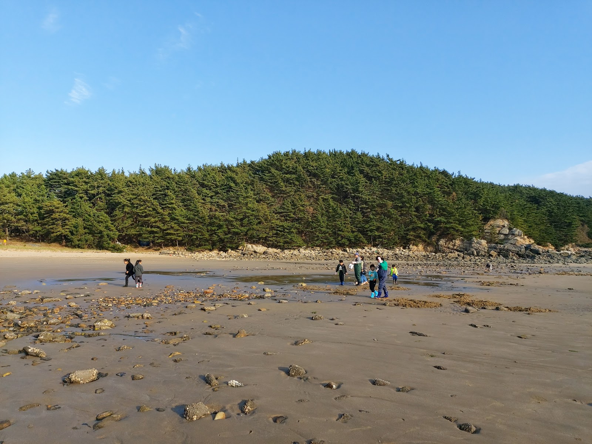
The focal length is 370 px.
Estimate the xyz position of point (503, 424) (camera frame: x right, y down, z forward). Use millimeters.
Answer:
(2370, 2307, 4180)

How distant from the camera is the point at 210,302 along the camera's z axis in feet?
42.7

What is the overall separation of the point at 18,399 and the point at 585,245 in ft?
329

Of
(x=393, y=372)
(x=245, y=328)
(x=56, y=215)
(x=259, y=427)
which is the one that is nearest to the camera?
(x=259, y=427)

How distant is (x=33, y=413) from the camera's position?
14.7 ft

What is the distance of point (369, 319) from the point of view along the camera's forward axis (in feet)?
33.4

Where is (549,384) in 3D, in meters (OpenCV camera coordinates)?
(3.70, 2.37, 5.35)

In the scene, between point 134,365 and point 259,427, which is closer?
point 259,427

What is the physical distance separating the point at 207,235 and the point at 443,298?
153ft

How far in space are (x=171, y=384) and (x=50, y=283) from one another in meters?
17.1

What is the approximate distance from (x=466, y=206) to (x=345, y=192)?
22158 millimetres

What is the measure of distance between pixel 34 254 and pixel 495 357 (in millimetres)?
44318

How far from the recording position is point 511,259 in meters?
48.0

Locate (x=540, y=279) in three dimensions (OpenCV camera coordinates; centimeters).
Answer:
(1517, 357, 2275)

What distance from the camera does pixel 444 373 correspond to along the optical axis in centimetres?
579

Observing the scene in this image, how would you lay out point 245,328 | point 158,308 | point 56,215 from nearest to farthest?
point 245,328 → point 158,308 → point 56,215

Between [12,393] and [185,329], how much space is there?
400 cm

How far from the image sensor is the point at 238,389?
17.0 feet

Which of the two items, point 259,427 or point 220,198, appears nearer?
point 259,427

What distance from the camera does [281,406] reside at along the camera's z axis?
4.68m

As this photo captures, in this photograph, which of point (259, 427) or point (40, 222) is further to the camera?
point (40, 222)

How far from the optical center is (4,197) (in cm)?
5288

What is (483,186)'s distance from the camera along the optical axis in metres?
73.6
